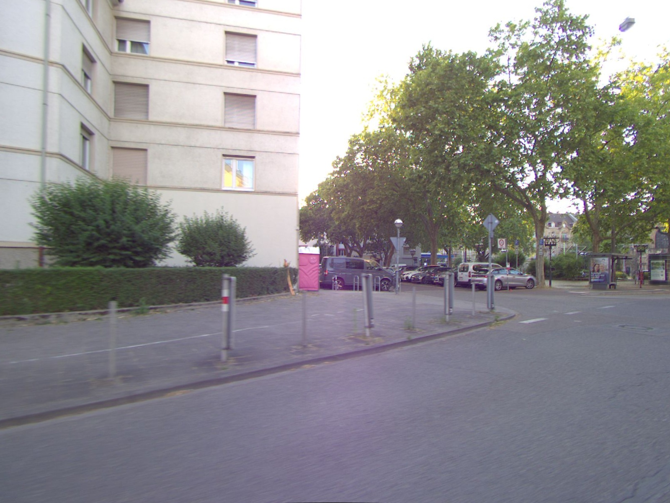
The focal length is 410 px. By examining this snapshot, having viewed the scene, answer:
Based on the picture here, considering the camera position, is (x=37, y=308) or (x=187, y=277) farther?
(x=187, y=277)

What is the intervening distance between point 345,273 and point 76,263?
1689 centimetres

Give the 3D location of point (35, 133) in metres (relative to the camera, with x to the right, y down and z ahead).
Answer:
(-10.08, -3.82, 13.91)

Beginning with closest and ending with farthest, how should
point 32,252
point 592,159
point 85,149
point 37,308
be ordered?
point 37,308
point 32,252
point 85,149
point 592,159

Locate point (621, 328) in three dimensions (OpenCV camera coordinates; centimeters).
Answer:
(643, 166, 924)

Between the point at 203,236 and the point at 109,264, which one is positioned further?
the point at 203,236

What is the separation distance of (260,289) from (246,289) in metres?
0.88

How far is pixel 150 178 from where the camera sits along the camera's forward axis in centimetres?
1976

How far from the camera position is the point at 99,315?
939cm

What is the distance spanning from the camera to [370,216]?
53.0 metres

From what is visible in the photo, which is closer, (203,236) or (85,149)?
(203,236)

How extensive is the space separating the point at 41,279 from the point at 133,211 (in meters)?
3.27

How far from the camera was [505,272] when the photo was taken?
85.8 feet

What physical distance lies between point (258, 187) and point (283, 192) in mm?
1222

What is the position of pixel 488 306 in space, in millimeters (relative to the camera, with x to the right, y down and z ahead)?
(4656, 1596, 12539)

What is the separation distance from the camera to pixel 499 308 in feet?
40.8

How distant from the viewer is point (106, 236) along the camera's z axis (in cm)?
1114

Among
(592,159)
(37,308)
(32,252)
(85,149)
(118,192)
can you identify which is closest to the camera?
(37,308)

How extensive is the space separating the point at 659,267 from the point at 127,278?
4346 cm

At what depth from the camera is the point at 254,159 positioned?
68.6 ft

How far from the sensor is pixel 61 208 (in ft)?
37.0

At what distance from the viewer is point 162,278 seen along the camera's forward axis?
434 inches

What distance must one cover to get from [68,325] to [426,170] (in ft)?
71.6
